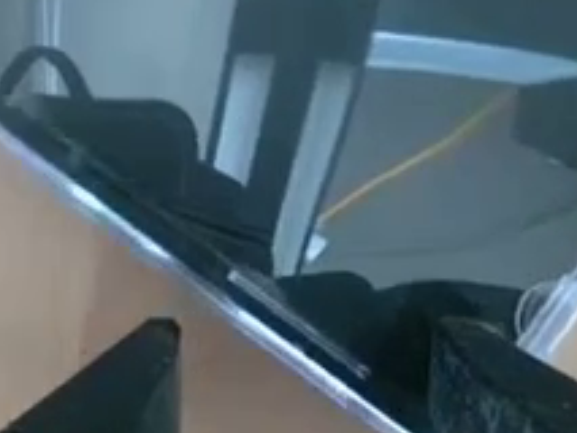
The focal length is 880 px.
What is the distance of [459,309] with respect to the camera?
0.376 ft

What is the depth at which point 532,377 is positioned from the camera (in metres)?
0.09

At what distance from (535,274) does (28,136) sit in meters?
0.07

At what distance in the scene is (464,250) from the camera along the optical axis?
11.4 cm

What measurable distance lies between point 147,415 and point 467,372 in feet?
0.11

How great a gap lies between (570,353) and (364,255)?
0.03 metres

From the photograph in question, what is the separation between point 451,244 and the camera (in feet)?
0.37

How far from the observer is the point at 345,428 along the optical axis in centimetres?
11.1

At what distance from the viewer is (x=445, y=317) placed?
0.364 feet

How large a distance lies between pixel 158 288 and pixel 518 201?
0.05 meters

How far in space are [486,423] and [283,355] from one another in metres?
0.03

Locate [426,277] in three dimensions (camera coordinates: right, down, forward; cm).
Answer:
(1.7, 0.8, 11.4)

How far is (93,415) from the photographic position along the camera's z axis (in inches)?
3.13

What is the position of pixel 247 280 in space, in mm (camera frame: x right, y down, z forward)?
(-5, 8, 109)

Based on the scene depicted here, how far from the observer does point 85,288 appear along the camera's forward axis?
0.10 m

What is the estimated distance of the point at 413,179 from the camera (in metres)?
0.11

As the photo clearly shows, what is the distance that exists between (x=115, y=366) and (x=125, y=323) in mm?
13

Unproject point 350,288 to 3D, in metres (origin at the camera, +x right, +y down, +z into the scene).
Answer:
(0.008, 0.009, 0.112)
